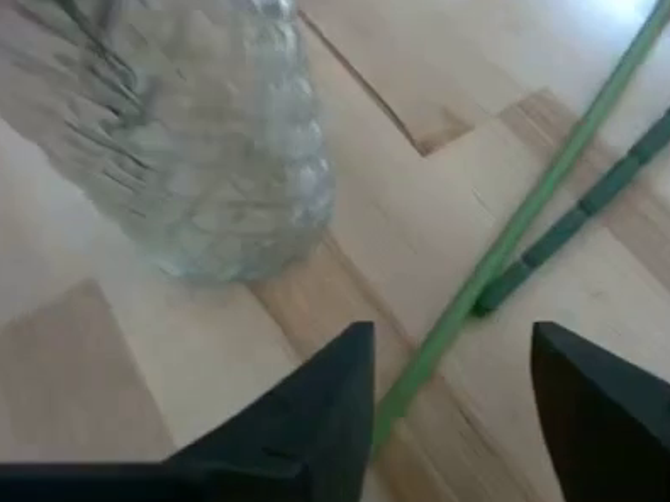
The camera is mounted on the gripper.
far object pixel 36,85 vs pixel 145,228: pixel 145,228
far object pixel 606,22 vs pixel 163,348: pixel 606,22
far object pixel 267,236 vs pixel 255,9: pixel 267,236
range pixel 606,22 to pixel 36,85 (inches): 6
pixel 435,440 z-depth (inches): 5
